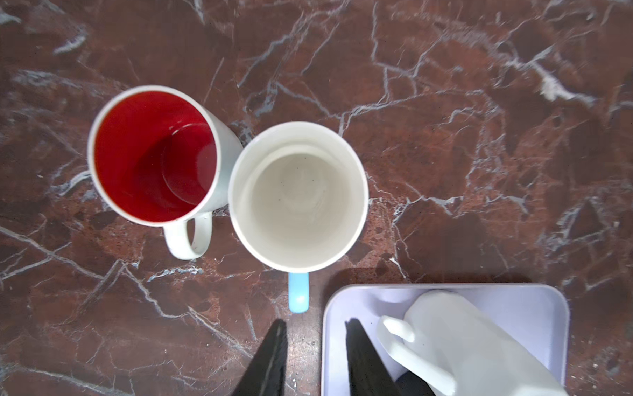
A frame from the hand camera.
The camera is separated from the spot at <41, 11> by 22 cm.
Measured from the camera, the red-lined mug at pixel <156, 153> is 21 cm away.
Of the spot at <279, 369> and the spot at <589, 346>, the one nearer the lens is the spot at <279, 369>.
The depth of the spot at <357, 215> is 15 cm.
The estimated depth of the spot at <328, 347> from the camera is 25 cm.
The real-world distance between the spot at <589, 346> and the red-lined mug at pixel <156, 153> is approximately 51 cm.
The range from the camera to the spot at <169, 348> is 24 cm.
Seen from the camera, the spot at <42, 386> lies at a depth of 24 cm.
